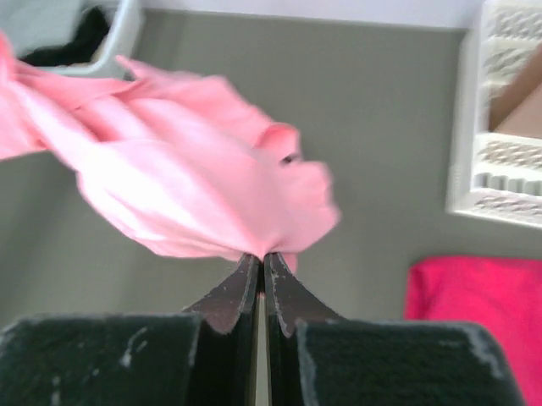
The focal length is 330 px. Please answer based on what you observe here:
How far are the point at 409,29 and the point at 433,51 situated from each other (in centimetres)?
6.5

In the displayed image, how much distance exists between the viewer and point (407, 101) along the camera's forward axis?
0.565m

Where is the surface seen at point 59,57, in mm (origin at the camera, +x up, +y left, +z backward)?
(268, 382, -593)

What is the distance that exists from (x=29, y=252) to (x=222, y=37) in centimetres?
54.1

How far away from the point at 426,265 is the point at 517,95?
232 mm

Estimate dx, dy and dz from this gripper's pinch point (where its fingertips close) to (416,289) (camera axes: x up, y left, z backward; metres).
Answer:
(-0.096, -0.205, -0.309)

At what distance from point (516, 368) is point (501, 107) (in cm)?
32.2

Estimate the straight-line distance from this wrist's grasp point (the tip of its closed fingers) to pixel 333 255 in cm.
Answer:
36.6

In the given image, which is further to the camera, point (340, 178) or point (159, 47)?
point (159, 47)

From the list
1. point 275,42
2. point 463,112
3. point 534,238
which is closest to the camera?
point 534,238

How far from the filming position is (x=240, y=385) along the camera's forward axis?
0.059 metres

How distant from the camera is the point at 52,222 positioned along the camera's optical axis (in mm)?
584

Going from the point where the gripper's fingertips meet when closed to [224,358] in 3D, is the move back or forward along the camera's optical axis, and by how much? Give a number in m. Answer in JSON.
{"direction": "back", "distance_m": 0.104}

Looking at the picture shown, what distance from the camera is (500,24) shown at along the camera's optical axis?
537mm

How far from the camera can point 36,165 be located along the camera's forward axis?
0.630 metres

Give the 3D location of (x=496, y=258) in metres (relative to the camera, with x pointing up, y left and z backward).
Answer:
(-0.072, -0.311, -0.452)

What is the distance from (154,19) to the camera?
71.3cm

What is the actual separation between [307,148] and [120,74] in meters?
0.390

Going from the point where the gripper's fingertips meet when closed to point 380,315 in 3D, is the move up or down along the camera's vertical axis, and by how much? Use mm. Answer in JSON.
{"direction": "down", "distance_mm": 133}

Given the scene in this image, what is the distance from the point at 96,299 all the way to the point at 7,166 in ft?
1.135

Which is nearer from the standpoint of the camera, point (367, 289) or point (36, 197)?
point (367, 289)

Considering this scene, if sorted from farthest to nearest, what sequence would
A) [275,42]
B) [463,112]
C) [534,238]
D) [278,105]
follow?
1. [275,42]
2. [278,105]
3. [463,112]
4. [534,238]

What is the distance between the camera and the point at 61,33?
0.614 meters

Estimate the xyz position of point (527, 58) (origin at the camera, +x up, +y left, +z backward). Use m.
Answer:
(0.226, -0.394, -0.504)

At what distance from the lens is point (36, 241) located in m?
0.577

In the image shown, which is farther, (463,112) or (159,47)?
(159,47)

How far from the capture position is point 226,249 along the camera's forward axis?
0.140 meters
